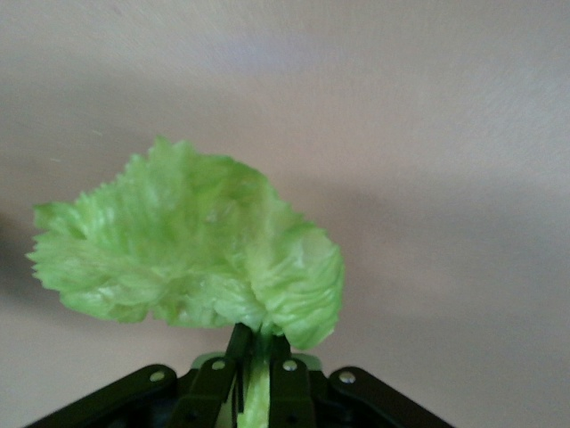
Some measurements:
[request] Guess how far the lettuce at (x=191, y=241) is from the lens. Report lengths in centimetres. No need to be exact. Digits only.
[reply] 12
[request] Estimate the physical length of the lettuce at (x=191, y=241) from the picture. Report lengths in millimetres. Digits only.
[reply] 112
